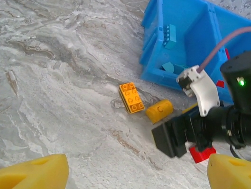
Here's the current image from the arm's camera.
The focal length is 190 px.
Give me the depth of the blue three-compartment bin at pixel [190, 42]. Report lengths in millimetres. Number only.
511
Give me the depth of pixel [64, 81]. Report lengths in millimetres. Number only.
372
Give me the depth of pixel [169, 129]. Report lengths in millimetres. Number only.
285
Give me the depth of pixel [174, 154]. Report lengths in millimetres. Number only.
289
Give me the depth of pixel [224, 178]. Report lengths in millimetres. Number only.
74
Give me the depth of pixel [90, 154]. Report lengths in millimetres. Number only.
323
